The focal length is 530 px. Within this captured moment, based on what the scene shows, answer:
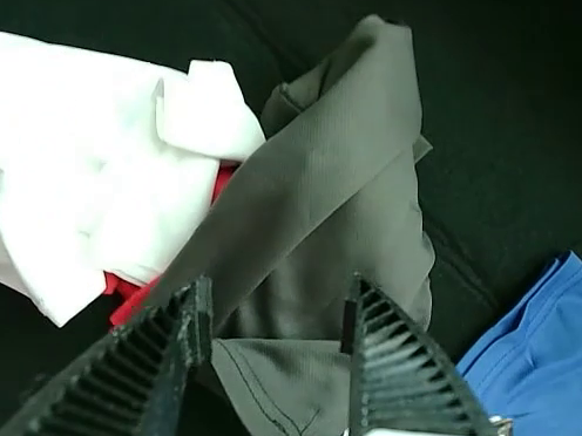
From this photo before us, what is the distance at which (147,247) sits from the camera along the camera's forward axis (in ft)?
1.062

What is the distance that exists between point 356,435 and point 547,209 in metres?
0.305

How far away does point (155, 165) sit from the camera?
1.100 ft

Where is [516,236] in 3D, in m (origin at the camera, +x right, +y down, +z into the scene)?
(0.142, 0.012, 0.344)

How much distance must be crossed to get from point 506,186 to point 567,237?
0.047 metres

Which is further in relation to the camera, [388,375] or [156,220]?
[156,220]

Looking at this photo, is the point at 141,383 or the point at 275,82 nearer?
the point at 141,383

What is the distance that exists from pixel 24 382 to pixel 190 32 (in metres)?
0.284

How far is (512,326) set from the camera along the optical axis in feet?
1.068

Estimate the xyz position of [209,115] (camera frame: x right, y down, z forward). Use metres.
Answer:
(-0.051, -0.064, 0.330)

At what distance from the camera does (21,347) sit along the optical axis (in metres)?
0.351

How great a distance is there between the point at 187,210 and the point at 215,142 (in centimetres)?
4.6

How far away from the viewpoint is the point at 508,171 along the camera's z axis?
358 mm

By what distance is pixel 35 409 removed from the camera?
0.273ft

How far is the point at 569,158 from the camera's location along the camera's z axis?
14.04 inches

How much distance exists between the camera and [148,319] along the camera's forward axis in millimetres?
111
